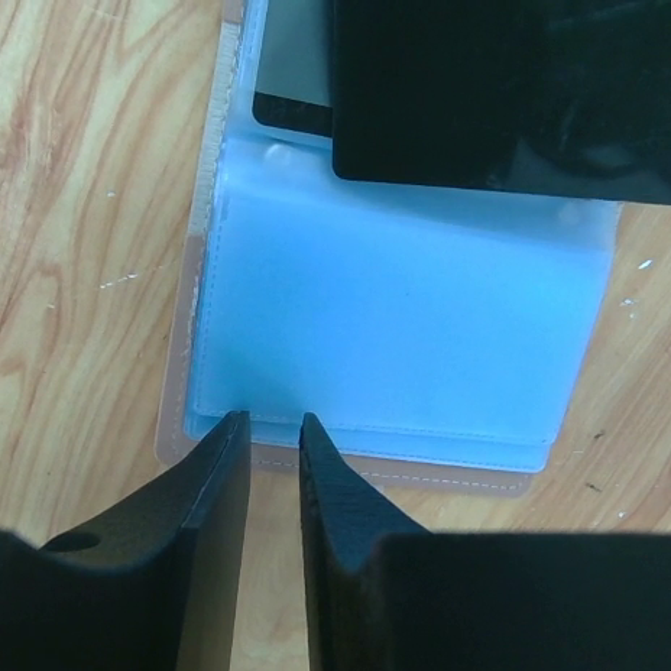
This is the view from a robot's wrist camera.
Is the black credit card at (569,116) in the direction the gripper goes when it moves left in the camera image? no
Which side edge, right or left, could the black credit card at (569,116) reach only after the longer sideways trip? left
